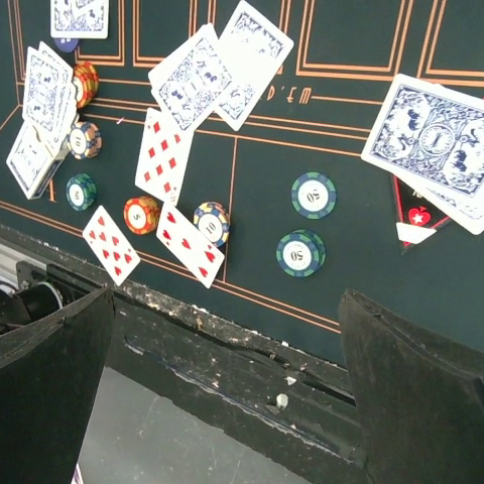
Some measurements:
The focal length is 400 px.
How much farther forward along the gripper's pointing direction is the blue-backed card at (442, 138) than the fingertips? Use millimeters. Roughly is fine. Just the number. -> 148
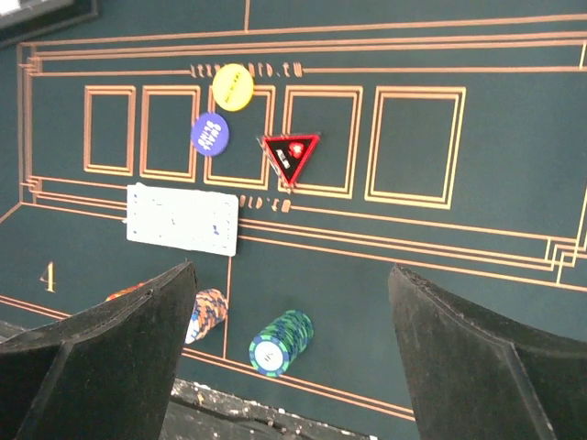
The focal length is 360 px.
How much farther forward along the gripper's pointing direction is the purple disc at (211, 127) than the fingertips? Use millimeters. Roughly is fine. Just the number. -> 259
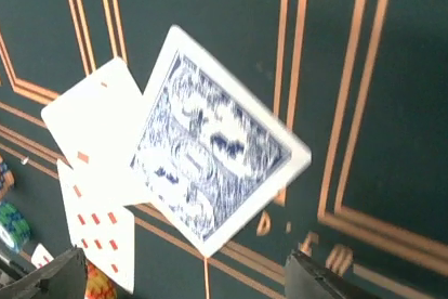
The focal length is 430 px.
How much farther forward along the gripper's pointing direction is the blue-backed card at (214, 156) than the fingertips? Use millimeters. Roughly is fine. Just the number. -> 37
